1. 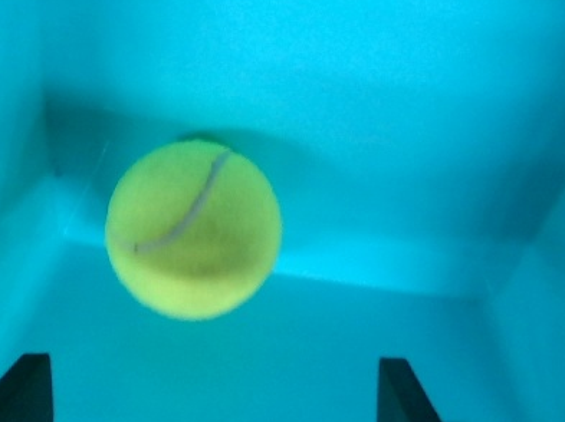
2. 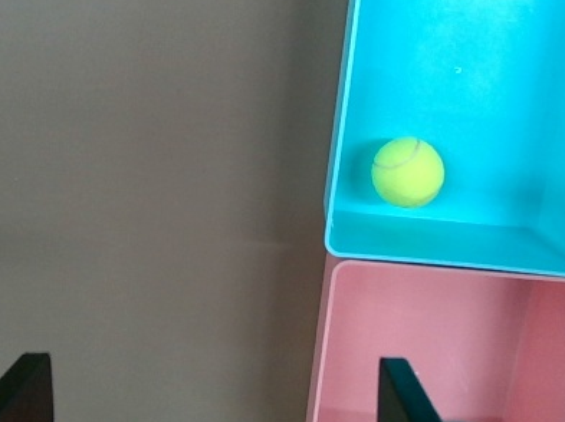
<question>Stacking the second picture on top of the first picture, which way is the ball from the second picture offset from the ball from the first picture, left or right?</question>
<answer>Right.</answer>
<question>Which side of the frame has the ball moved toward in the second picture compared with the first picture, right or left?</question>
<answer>Right.</answer>
